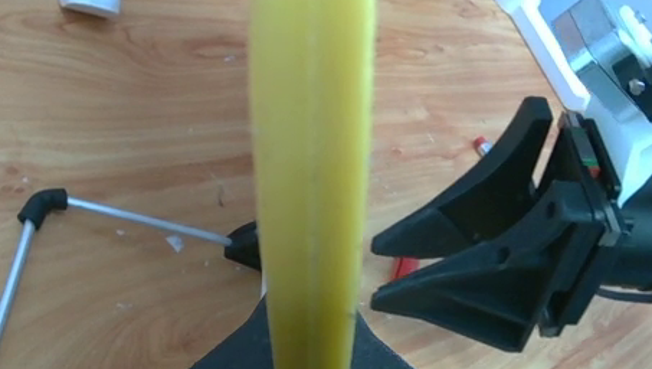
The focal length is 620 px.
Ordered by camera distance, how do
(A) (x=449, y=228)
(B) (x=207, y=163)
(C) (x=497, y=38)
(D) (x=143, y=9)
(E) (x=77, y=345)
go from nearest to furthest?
(E) (x=77, y=345), (A) (x=449, y=228), (B) (x=207, y=163), (D) (x=143, y=9), (C) (x=497, y=38)

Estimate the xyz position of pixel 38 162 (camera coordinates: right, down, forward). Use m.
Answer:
(-0.144, -0.011, 0.307)

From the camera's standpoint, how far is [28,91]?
32.7 cm

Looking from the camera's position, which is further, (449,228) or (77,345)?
(449,228)

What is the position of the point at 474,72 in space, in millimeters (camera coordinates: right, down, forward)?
(147, -111, 628)

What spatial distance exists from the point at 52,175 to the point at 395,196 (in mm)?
235

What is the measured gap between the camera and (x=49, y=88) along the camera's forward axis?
1.101 ft

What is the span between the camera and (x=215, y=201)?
1.167 feet

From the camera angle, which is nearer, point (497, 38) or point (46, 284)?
point (46, 284)

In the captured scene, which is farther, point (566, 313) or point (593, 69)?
point (566, 313)

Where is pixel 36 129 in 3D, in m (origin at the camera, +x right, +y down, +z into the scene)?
(-0.149, -0.028, 0.317)

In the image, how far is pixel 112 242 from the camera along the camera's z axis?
30.5 cm

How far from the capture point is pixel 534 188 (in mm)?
321

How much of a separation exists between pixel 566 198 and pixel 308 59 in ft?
0.774

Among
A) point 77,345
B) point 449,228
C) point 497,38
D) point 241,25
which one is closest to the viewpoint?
point 77,345

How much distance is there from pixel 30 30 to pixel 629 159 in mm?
315

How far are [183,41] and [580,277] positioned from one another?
0.935 ft

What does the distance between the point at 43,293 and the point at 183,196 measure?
0.095 meters

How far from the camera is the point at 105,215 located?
31.1 centimetres

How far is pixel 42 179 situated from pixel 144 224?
5.4 centimetres

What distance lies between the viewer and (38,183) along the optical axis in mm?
301

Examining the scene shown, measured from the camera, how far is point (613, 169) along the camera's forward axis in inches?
10.46

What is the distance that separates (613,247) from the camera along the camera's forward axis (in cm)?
26.5
